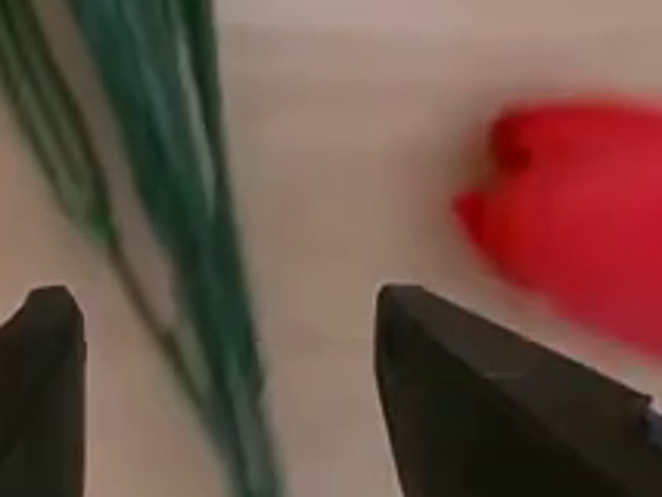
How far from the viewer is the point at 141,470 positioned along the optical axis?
15.6cm

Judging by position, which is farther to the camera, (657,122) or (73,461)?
(657,122)

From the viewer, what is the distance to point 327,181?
0.152 metres

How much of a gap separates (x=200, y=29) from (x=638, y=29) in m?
0.067

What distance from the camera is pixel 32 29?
13.3 cm

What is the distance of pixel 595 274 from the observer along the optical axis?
0.139 meters

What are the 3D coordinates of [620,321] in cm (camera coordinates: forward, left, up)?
(14.3, -3.7, -0.9)

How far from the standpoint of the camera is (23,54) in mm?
134

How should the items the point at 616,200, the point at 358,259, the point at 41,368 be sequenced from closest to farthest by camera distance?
1. the point at 41,368
2. the point at 616,200
3. the point at 358,259

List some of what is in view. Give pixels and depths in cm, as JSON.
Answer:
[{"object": "stems", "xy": [125, 63], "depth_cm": 13.4}]

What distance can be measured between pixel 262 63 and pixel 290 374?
48 mm

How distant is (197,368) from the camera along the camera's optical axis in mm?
154

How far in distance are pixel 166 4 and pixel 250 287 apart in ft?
0.146

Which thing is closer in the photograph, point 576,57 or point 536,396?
point 536,396

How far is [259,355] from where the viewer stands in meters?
0.157

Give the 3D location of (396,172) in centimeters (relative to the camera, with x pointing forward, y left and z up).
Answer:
(15.5, -0.9, 1.2)

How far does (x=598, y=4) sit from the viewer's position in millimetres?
157
